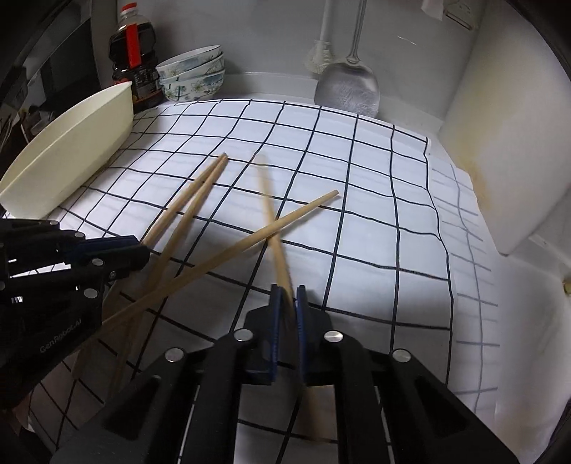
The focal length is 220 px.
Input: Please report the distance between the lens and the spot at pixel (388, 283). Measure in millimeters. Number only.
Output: 135
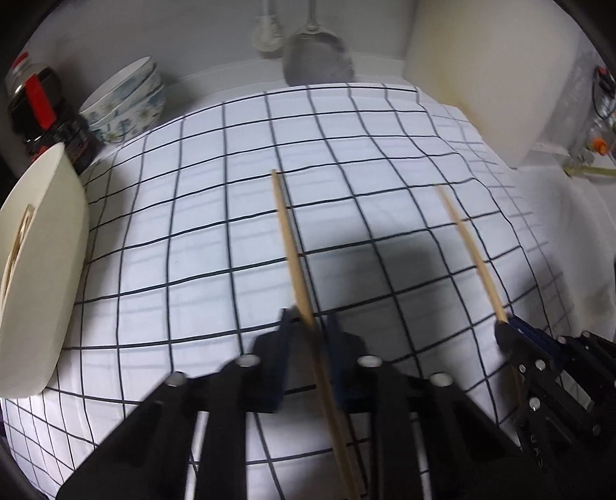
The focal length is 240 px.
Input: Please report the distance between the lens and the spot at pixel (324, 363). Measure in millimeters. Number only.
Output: 117
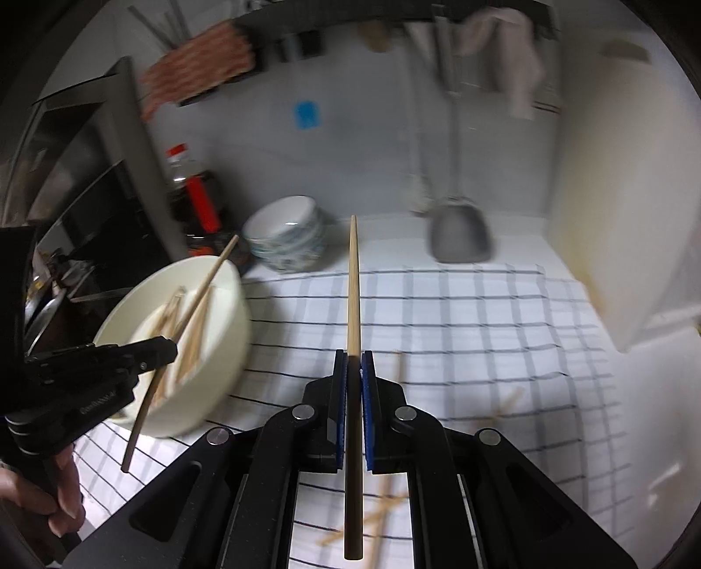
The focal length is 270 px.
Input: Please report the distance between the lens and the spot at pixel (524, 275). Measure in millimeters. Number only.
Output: 307
